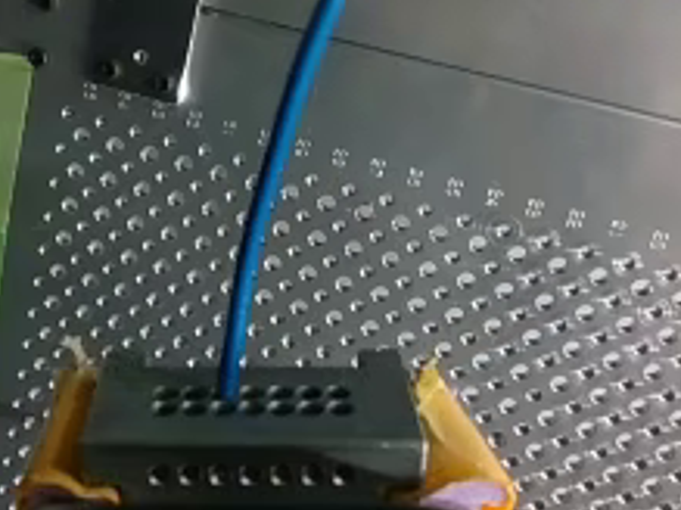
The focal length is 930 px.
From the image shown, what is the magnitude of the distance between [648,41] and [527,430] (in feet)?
0.67

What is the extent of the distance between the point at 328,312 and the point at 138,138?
0.14 metres

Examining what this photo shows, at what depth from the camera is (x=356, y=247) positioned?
49.7 cm

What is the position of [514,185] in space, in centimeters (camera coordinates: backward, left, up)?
(-47.6, -8.5, 3.4)

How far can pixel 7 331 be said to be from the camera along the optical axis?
53.5 cm

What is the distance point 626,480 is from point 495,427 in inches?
2.78

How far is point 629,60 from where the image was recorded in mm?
455

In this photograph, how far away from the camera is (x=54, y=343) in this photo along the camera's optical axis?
53.2 cm

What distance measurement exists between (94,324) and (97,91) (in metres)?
0.13

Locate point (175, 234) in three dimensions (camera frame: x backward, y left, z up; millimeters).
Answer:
(-507, 90, 11)

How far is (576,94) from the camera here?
463mm

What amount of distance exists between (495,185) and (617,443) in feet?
0.49

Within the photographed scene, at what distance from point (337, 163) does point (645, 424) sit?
206mm

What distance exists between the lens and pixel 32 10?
485mm

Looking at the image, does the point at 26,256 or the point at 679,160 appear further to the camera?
the point at 26,256

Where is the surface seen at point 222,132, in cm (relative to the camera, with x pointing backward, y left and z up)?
(-48.9, 6.2, 6.5)

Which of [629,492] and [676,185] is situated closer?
[676,185]

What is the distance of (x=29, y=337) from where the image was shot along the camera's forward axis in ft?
1.75

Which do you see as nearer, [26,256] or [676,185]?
[676,185]

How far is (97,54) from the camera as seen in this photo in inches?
19.05

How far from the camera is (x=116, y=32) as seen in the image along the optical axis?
480 mm
